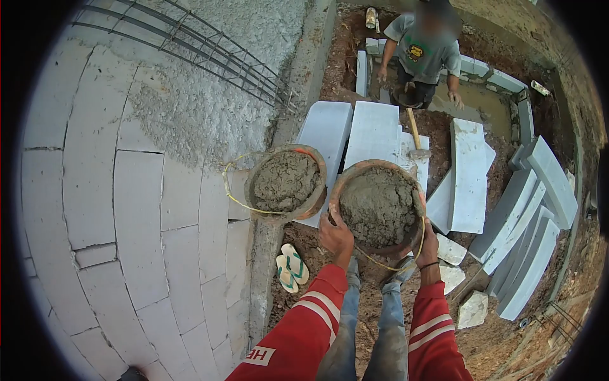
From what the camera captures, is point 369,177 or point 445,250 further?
point 445,250

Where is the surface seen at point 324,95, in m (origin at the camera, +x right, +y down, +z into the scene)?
(0.065, -0.710, 1.300)

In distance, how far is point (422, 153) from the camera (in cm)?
83.8

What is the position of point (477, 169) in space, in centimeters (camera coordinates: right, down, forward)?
(85.8, -12.3, 76.3)

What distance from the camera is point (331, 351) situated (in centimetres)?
49.5

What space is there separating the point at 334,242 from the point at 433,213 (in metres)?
0.706

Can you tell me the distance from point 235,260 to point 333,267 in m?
0.898

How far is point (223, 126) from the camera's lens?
0.764 meters

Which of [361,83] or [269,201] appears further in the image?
[361,83]

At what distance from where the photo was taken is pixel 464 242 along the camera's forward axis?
89.6 centimetres

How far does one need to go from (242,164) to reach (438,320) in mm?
1047

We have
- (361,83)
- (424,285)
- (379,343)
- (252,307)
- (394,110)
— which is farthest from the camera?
(361,83)

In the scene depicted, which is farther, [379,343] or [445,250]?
[445,250]

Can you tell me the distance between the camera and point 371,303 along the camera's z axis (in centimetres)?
109.1

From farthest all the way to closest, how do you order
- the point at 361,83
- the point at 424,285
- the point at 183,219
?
the point at 361,83, the point at 183,219, the point at 424,285

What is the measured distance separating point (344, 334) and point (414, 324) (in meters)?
0.343

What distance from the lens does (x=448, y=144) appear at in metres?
0.989

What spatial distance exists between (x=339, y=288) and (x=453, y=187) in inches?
33.78

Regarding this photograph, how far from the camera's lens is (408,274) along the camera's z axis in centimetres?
95.1

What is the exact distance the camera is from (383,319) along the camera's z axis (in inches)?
27.04

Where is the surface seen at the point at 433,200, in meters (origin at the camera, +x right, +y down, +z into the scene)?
(0.637, 0.043, 0.914)

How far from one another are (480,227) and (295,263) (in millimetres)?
1114

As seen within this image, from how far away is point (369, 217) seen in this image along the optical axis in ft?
1.796
